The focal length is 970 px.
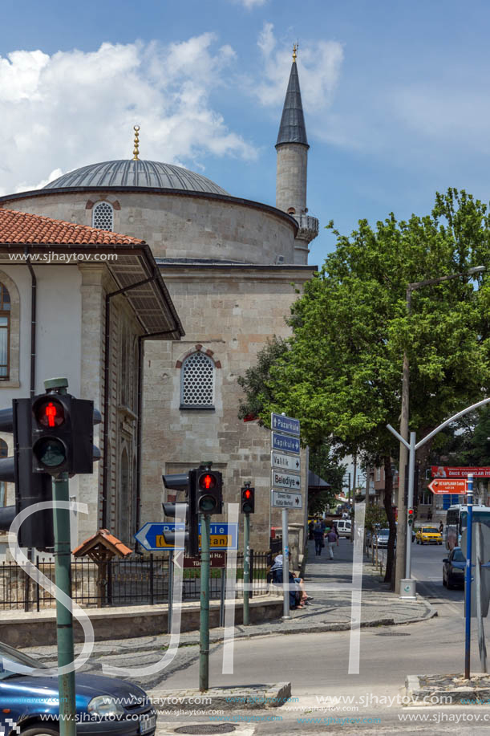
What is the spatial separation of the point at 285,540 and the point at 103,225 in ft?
73.8

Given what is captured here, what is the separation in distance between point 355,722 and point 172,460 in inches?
1117

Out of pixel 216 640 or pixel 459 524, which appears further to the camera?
pixel 459 524

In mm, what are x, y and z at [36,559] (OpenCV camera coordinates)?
(-4010, 3670, 18719)

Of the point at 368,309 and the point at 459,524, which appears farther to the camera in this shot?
the point at 459,524

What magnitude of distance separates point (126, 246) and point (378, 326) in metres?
9.22

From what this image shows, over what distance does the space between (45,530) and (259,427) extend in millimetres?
30822

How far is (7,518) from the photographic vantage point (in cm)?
711

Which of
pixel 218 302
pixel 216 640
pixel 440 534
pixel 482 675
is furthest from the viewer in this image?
pixel 440 534

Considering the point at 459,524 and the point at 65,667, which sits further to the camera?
the point at 459,524

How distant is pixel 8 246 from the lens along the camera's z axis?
21.4m

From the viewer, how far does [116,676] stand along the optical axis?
41.7 ft

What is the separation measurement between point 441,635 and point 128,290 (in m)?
11.5

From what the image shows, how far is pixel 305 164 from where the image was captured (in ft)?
173

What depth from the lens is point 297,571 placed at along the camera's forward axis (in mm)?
30719

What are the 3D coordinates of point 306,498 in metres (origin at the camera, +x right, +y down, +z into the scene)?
(2.51, 5.28, 39.53)

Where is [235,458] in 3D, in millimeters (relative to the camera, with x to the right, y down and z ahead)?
(-368, 3462, 37188)

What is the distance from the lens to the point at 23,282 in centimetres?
2228

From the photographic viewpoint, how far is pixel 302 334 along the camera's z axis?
1148 inches

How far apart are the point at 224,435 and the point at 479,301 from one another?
546 inches

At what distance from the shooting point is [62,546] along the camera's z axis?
636 centimetres

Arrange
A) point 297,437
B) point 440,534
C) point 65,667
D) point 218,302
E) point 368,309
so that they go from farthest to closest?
point 440,534
point 218,302
point 368,309
point 297,437
point 65,667

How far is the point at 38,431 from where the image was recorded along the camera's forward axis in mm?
6285
